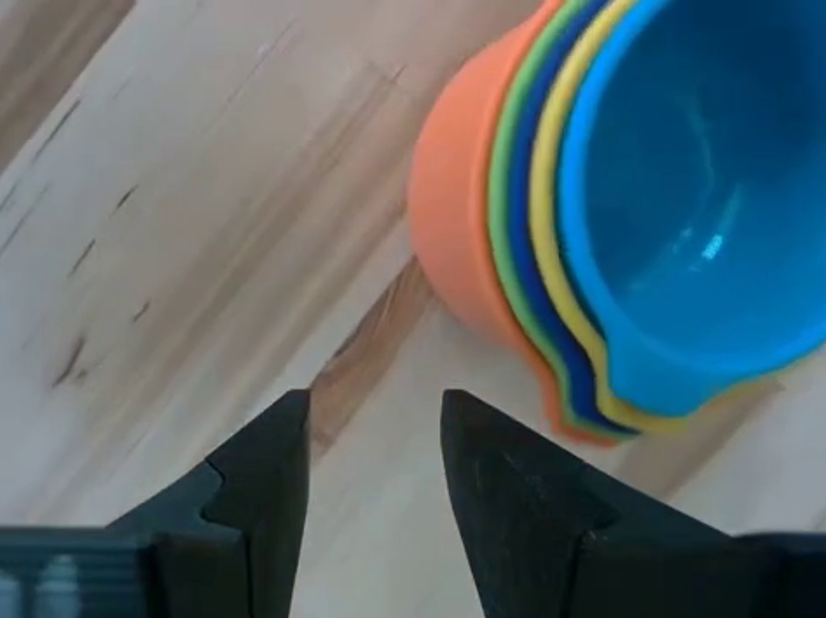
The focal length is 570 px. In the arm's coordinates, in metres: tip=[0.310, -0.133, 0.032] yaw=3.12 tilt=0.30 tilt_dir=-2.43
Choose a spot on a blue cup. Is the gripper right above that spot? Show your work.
Blue cup: at (722, 171)
Spot straight below the gripper: (335, 367)
Offset right in the image ≈ 0.070 m
Offset up in the image ≈ 0.048 m
Image right, in the arm's axes = (cos(yaw), sin(yaw)) = (cos(3.12), sin(3.12)) = (-1.000, 0.022)
Image up, in the arm's axes = (-sin(yaw), cos(yaw)) = (-0.022, -1.000)
Move = offset right · image right + offset up · image up = 0.070 · (-1.000, 0.022) + 0.048 · (-0.022, -1.000) = (-0.071, -0.046) m
Goal = tip + move = (0.310, -0.133) + (-0.071, -0.046) = (0.239, -0.179) m
Distance to move = √((-0.071)² + (-0.046)²) = 0.085 m
Lined up (within 0.02 m)? 0.085 ≥ 0.02, so no
